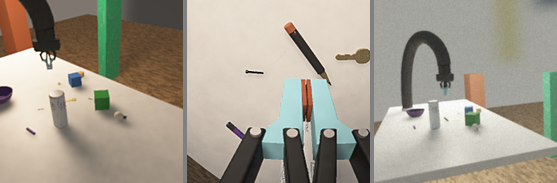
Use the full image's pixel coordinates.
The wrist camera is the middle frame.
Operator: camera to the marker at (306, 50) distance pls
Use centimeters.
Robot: 24.6 cm
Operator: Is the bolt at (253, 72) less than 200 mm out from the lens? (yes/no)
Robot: no
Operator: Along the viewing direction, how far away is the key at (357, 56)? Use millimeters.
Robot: 254 mm
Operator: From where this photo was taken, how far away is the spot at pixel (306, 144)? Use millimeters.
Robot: 291 mm
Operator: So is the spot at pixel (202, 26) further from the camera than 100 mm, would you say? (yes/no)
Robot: yes
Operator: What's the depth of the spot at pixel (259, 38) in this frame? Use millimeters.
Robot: 254 mm
